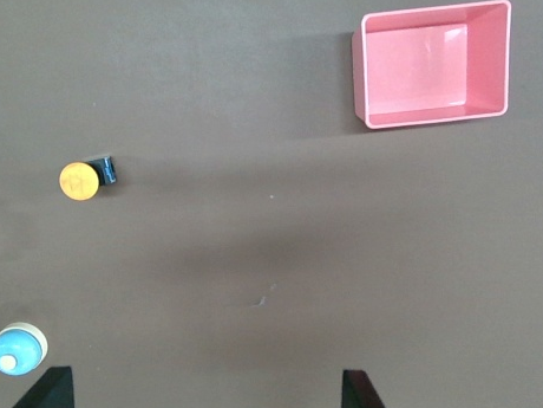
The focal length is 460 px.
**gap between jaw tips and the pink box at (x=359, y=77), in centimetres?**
40.0cm from the fingertips.

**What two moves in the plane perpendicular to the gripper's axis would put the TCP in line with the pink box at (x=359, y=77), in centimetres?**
The gripper should go 13.7cm to the right and 16.6cm up.

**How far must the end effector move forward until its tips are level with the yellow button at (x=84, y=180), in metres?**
Roughly 0.309m.

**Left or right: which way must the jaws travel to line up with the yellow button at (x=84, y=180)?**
left

